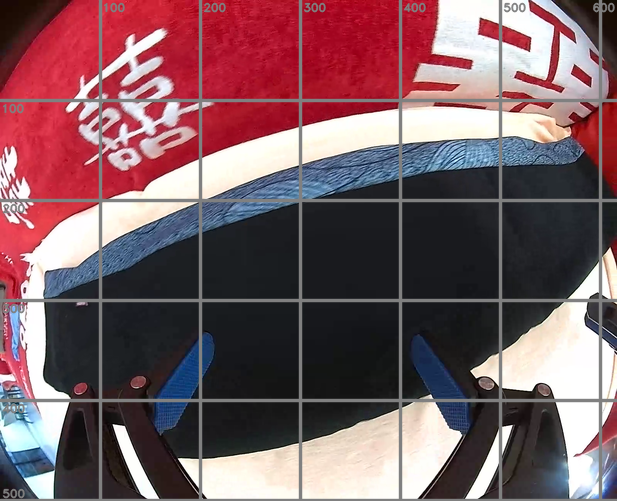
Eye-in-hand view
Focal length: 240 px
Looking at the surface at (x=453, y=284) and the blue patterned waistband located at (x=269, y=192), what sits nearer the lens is the surface at (x=453, y=284).
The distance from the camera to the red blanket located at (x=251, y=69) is 120 millimeters.
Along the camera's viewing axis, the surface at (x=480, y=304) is 138 millimeters out.
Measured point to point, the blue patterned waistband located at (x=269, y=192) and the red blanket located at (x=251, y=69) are 101 millimeters apart.
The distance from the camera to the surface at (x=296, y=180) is 184 millimeters.
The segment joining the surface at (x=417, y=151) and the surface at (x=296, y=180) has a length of 106 millimeters.
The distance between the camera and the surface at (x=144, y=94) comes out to 116 millimeters.
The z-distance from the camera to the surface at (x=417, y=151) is 172 millimeters.
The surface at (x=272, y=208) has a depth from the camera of 183 millimeters.
